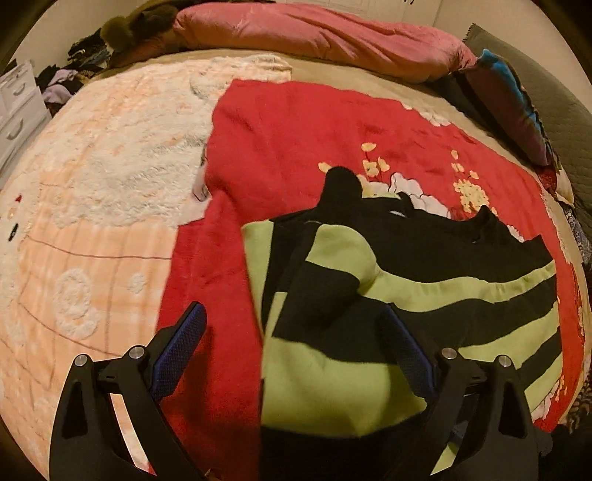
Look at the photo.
### How much greater is the camera distance to the red blanket at (289,122) than to the spot at pixel (189,178) (millimeters)?
approximately 32 mm

### between the spot at pixel (327,152) and the spot at pixel (184,288) which is further from camera
the spot at pixel (327,152)

### distance from the spot at pixel (184,288) to the red blanket at (289,122) (millimeters)?
approximately 199 mm

### How far do you reckon the spot at pixel (327,152) is from the spot at pixel (330,73) (millimeters)?
approximately 352 mm

### Tell me how far it is between the spot at pixel (189,178) and the spot at pixel (225,208). Report lengths in millimeters.
approximately 67 mm

### I'd like to know the distance between the spot at pixel (298,437) and the spot at pixel (358,303). Report lengths in millimeters.
approximately 80 mm

### I need to know: is the spot at pixel (358,303) over 90 mm from the camera?
yes

### Please report the distance between the lens and the spot at pixel (298,437). Report lengths in millimeters.
approximately 83 mm

